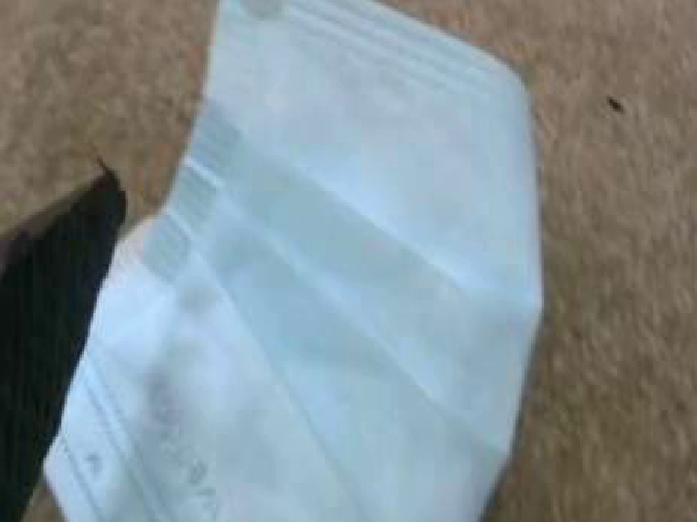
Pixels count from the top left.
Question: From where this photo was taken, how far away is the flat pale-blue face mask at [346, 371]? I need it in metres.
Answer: approx. 0.152 m

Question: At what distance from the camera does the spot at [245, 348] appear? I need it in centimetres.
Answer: approx. 15.4 cm

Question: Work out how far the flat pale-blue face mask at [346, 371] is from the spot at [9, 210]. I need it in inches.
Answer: approx. 3.7 in

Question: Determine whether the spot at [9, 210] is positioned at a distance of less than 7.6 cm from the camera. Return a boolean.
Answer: false

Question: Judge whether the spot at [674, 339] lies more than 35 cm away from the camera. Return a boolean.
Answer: false

